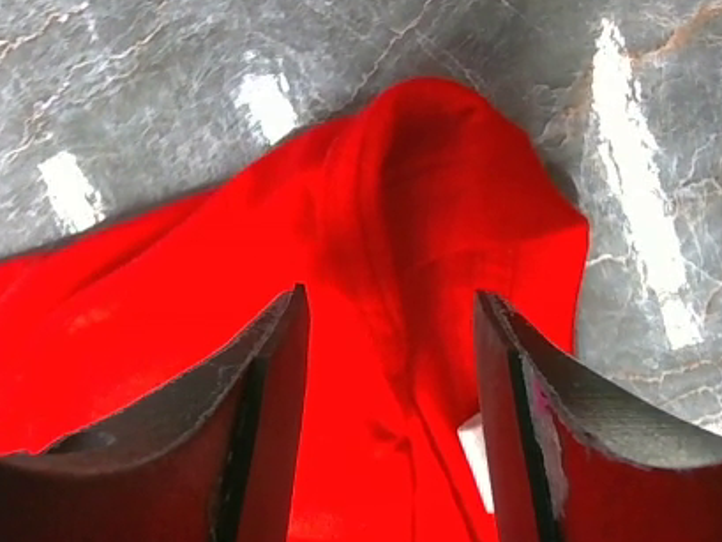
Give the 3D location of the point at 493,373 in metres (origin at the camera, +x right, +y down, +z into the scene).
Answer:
(0.023, 0.018, 0.120)

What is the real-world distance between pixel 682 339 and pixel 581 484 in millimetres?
141

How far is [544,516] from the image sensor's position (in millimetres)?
80

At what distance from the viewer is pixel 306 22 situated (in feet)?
0.561

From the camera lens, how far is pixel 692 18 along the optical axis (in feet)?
0.496

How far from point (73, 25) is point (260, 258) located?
0.082 metres

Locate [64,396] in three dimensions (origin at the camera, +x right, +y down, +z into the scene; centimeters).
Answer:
(-8.8, 3.7, 21.3)

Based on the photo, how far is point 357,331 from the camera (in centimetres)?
18.2

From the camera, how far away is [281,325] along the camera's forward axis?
0.122m

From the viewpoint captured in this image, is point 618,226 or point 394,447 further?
point 394,447

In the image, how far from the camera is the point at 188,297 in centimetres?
19.2

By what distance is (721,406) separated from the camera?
0.636 feet

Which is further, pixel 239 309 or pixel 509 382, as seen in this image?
pixel 239 309

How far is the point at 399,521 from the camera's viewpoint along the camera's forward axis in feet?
0.742

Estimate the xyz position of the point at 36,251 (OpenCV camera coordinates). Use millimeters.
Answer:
(-101, -6, 220)

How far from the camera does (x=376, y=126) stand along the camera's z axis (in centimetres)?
15.7

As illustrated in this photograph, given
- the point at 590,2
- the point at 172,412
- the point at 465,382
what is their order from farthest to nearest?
1. the point at 465,382
2. the point at 590,2
3. the point at 172,412

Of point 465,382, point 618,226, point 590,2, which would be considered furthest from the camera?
point 465,382

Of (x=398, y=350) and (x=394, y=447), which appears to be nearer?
(x=398, y=350)

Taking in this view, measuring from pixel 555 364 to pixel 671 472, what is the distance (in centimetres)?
5.9

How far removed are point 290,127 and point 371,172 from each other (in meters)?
0.036
